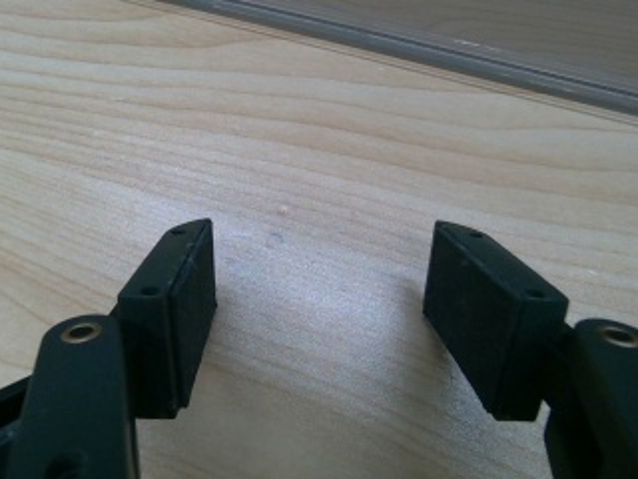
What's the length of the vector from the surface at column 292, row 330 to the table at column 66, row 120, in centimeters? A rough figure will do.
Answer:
10
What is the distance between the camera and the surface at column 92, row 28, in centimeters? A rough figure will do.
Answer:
16
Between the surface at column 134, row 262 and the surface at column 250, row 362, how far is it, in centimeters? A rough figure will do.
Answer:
4
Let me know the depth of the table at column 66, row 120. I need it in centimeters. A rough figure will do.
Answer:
13
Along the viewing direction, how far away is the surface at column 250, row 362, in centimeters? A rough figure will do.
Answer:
10
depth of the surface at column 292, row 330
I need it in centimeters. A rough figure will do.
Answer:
11
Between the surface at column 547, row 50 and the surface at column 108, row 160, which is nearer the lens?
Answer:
surface at column 108, row 160
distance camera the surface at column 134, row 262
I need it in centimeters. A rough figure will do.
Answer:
11
